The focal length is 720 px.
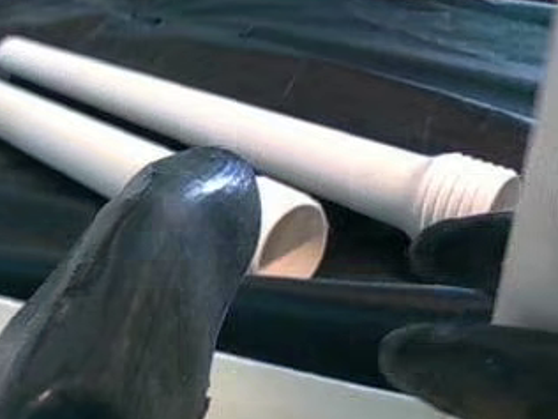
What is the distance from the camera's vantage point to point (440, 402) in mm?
154

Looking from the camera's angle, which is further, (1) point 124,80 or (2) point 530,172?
(1) point 124,80

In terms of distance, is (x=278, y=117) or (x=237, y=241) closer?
(x=237, y=241)

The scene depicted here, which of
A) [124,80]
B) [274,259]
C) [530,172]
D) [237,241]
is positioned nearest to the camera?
[237,241]

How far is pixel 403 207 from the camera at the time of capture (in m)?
0.332

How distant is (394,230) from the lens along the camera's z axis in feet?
1.184

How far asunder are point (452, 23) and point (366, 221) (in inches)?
11.15

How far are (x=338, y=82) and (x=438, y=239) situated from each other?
0.310 metres

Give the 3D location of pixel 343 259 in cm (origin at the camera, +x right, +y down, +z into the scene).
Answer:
(3.3, 2.4, 35.1)

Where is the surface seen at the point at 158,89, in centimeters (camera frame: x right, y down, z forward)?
(-7.7, -7.8, 46.9)

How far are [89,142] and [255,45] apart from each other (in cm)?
20.0

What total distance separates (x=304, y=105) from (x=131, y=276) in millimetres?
419

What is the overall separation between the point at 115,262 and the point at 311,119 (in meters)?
0.401

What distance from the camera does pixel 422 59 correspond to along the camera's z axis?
0.528m

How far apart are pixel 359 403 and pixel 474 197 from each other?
11.7 cm

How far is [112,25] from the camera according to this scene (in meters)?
0.635

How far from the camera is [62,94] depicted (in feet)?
1.747

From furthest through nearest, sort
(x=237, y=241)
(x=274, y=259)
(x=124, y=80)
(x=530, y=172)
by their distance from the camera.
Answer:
(x=124, y=80), (x=274, y=259), (x=530, y=172), (x=237, y=241)

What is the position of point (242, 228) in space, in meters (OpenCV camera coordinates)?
(-0.004, 0.003, 0.096)

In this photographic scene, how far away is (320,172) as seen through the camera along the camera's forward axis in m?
0.370

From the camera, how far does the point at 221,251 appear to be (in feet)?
0.286

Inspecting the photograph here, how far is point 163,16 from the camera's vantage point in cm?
66.2

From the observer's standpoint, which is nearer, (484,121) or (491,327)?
(491,327)
